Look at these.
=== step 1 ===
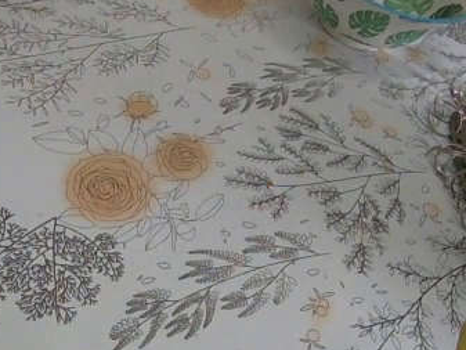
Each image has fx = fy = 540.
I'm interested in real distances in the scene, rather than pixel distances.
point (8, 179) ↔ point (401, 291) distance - 7.5 inches
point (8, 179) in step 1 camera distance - 9.4 inches
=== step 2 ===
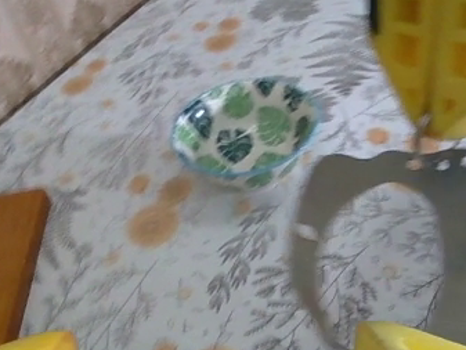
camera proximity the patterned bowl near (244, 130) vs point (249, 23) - the patterned bowl near (244, 130)
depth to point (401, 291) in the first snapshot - 10.4 inches
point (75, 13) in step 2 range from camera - 27.0 inches
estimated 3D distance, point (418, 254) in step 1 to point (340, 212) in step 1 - 1.7 inches
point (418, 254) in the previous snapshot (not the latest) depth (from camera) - 11.0 inches
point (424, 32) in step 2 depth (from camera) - 6.1 inches
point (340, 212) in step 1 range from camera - 11.1 inches
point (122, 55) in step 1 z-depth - 12.0 inches
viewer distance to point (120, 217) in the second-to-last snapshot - 9.6 inches
